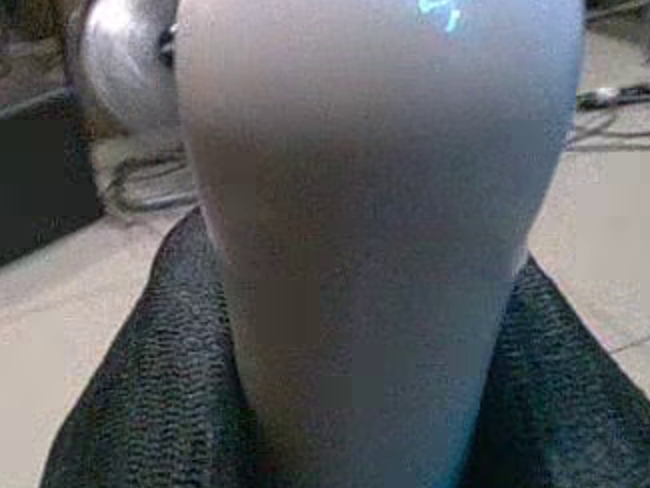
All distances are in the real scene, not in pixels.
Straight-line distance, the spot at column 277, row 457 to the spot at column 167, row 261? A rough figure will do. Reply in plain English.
Straight-line distance, the spot at column 277, row 457 to the spot at column 167, row 261: 23 mm.
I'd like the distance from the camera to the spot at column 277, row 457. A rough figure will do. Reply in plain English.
Looking through the camera, the spot at column 277, row 457 is about 64 mm away.
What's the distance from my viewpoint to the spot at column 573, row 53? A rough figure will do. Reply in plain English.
The image puts the spot at column 573, row 53 at a depth of 61 mm.
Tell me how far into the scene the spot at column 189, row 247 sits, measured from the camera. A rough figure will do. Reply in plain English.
The spot at column 189, row 247 lies at roughly 75 mm from the camera.
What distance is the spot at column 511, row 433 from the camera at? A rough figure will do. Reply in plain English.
The distance between the lens and the spot at column 511, row 433 is 65 mm.
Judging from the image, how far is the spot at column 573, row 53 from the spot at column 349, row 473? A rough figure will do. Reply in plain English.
The segment joining the spot at column 573, row 53 and the spot at column 349, row 473 has a length of 36 mm.
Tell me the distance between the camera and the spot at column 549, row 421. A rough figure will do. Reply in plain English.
In this image, the depth of the spot at column 549, row 421 is roughly 64 mm.
